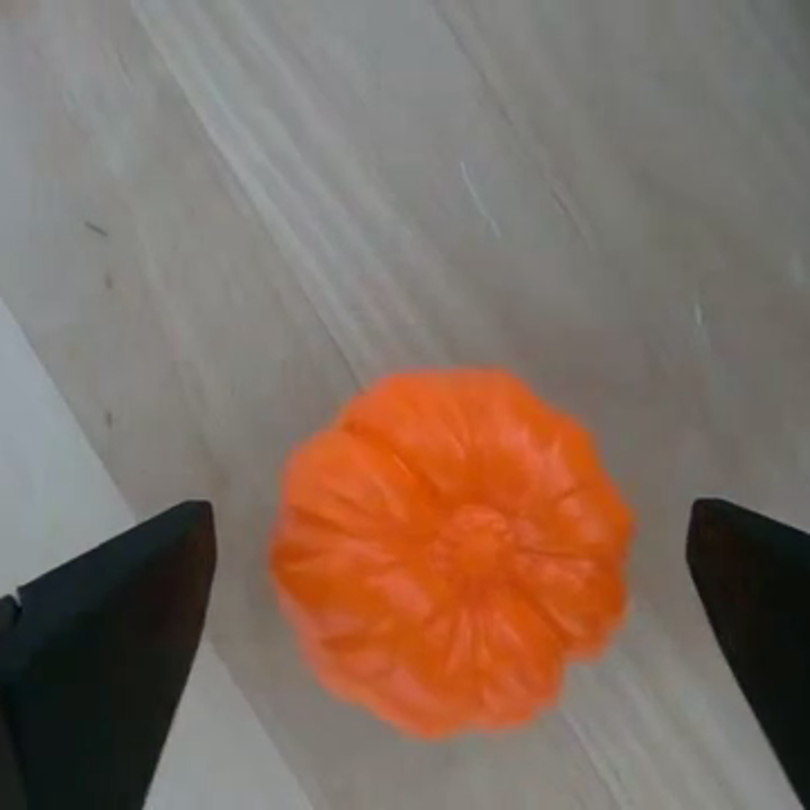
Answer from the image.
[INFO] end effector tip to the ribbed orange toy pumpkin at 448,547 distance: 18 mm.
